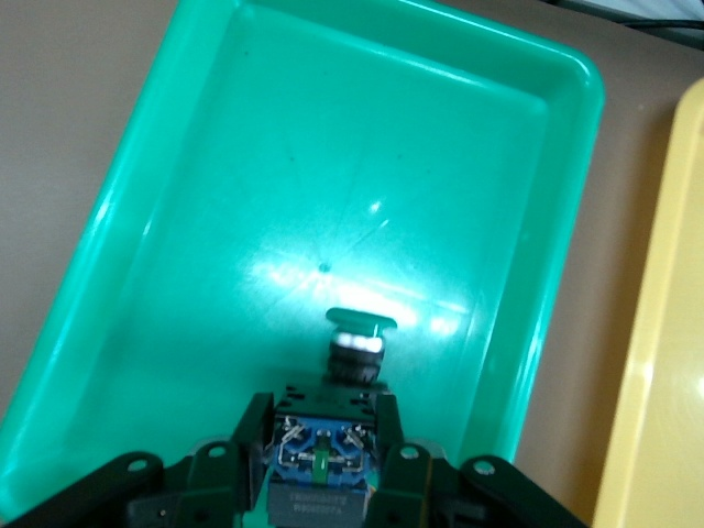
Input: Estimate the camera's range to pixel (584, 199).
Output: 10.5 inches
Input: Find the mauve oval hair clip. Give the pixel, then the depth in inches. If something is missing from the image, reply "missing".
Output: missing
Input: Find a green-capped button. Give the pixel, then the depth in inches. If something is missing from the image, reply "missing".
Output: (356, 342), 8.4 inches
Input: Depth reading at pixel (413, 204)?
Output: 10.2 inches
